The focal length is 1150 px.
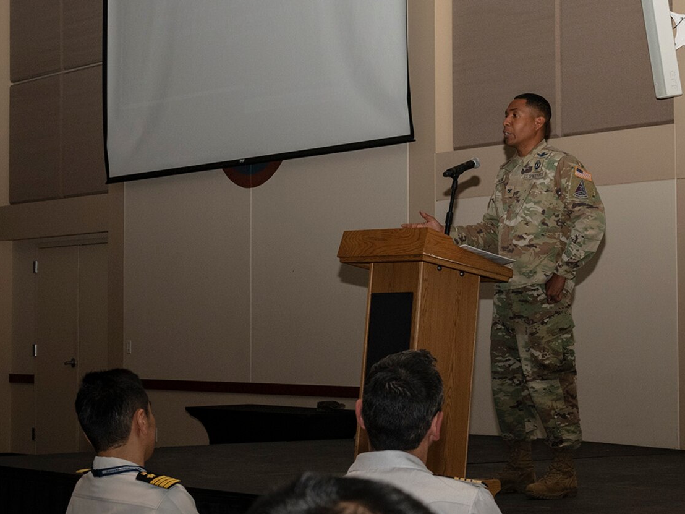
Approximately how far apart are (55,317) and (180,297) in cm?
193

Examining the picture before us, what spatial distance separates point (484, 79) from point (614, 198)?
1.14 metres

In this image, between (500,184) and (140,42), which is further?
(140,42)

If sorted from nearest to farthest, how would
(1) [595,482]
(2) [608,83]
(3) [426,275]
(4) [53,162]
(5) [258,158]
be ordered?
1. (3) [426,275]
2. (1) [595,482]
3. (2) [608,83]
4. (5) [258,158]
5. (4) [53,162]

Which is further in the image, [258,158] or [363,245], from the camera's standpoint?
[258,158]

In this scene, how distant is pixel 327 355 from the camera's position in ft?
24.8

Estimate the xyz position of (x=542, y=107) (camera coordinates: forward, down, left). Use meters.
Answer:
(4.13, -0.53, -0.71)

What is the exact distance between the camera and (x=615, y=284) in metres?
6.36

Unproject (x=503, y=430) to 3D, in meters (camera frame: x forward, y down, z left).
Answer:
(4.20, 0.64, -0.59)

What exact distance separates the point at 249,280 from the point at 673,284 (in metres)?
3.18

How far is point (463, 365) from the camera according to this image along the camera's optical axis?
393 centimetres

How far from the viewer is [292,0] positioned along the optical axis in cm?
762

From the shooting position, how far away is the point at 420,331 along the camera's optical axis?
3689 mm

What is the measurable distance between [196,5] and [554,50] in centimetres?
285

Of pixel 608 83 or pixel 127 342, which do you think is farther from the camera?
pixel 127 342

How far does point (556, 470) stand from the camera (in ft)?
13.8

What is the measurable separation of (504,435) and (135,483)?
1.84 meters

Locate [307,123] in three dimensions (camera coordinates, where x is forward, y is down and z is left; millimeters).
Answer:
(7609, -880, 231)

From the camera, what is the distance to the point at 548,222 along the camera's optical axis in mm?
4050

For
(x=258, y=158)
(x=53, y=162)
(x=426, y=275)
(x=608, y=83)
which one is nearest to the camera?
(x=426, y=275)

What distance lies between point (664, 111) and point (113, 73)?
4.54m

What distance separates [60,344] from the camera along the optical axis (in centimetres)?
994

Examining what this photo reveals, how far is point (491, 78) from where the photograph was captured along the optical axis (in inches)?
272
